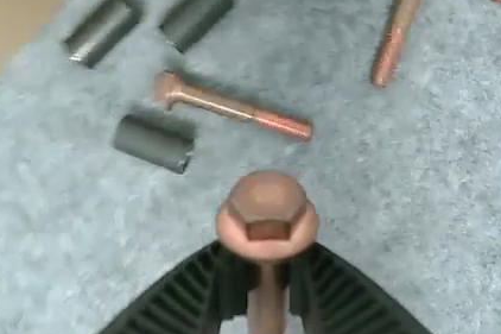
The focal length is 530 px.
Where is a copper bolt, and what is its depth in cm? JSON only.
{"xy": [171, 90], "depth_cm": 24.2}
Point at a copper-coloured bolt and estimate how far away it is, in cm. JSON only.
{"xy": [266, 222], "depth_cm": 10.6}
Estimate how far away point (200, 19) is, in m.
0.237
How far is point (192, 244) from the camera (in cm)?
26.4
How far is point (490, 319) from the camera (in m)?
0.267
